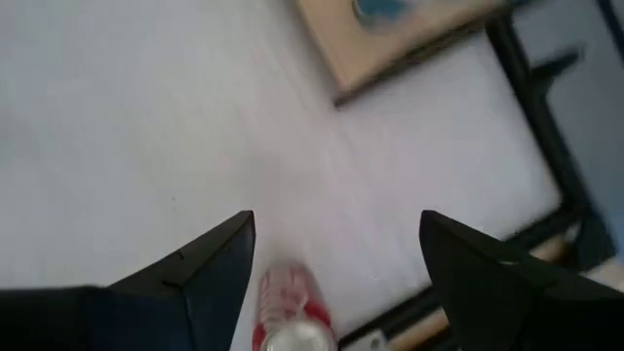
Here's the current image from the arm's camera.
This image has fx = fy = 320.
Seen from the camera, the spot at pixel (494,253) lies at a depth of 7 cm.
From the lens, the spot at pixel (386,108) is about 35 cm away.
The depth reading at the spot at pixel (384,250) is 36 cm.
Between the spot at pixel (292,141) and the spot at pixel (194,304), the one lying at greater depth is the spot at pixel (292,141).
